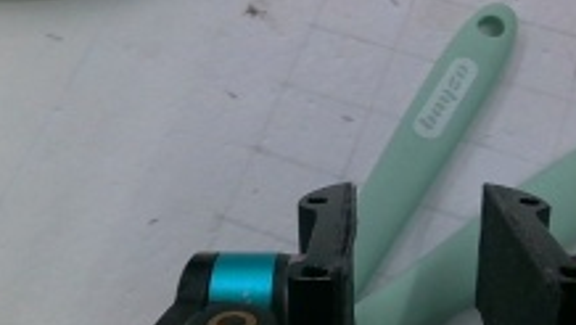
**Say the depth of point (455, 265). No need to be exact.**
Around 123 millimetres

**Is point (91, 239) nearer the camera than point (157, 27) is?**
Yes

**From the camera, how far is point (276, 276)? No need to be exact.**
Around 81 millimetres

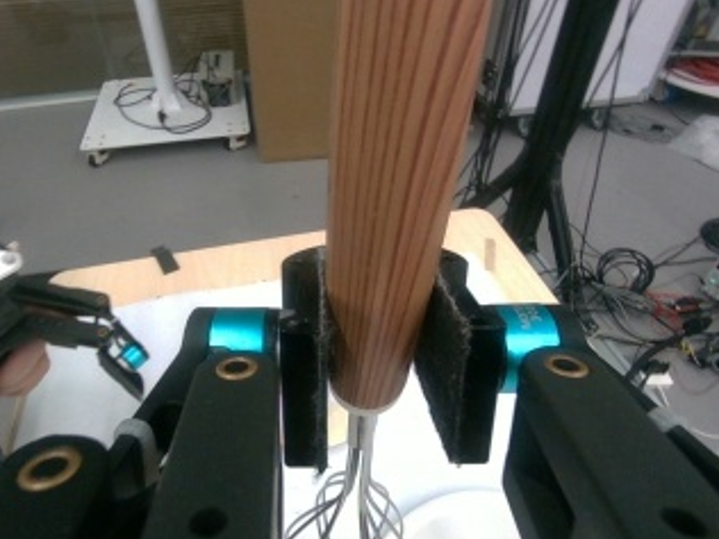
**Say the depth of point (540, 283). No need to be exact.**
Around 619 millimetres

**Is point (510, 189) nearer the camera than point (199, 64) is?**
Yes

**From the camera, how far is point (108, 287)? No need to be exact.**
Around 583 millimetres

